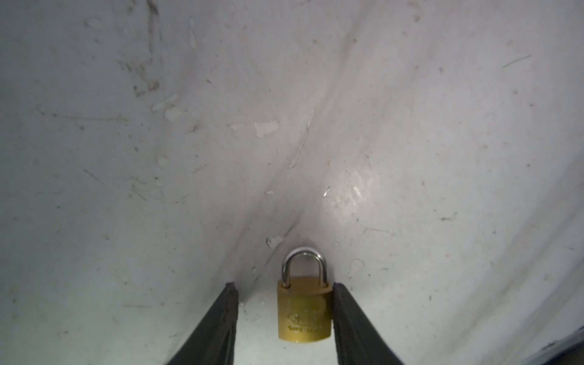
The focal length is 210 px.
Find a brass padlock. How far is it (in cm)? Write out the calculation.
Position in the image: (305, 293)
Edge pixels: (277, 294), (331, 294)
Apparent size = 331 - 277 = 54 px
Physical size ≈ 2.3 cm
Distance = focal length · physical size / apparent size = 210 · 2.3 / 54 = 8.9 cm
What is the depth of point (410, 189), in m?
0.090
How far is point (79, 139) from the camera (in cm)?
8.0
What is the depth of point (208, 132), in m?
0.081
